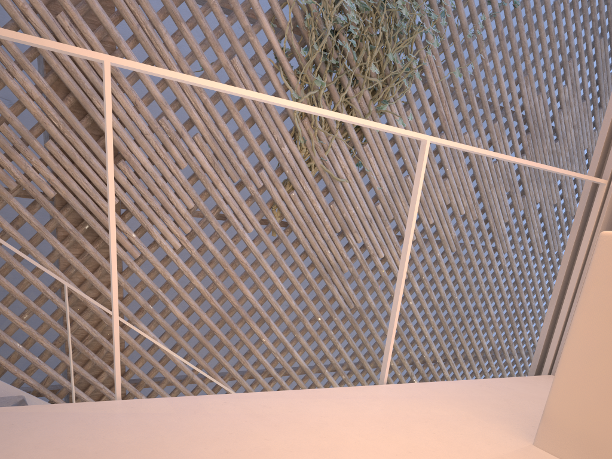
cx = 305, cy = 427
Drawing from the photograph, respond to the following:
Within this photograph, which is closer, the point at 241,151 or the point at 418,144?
the point at 241,151

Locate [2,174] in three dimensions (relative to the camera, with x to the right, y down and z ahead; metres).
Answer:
(-1.04, -0.87, 1.69)

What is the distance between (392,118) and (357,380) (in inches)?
55.6

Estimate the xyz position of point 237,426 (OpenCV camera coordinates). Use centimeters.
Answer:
(-11, 0, 78)

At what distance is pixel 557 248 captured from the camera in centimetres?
367

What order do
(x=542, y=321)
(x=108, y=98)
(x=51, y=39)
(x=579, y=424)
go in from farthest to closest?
(x=542, y=321) → (x=51, y=39) → (x=579, y=424) → (x=108, y=98)

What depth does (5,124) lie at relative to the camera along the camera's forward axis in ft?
5.42

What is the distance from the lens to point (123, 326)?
218cm

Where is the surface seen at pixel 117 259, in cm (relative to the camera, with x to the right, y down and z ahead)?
(-79, -70, 206)

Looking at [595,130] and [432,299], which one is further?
[595,130]

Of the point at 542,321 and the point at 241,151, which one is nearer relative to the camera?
the point at 241,151

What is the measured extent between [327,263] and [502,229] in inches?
56.8

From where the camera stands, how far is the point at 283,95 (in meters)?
2.12

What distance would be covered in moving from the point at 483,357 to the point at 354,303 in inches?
60.4

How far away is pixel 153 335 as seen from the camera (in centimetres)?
220

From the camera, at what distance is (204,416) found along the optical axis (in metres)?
0.80

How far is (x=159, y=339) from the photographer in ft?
7.30

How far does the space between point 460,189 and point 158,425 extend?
9.22 ft

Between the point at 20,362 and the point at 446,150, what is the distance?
300cm

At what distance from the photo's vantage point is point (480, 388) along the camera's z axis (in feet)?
3.77

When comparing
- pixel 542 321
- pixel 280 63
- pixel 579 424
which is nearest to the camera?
pixel 579 424

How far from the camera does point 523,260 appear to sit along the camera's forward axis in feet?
11.4

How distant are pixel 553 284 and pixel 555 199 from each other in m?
0.63
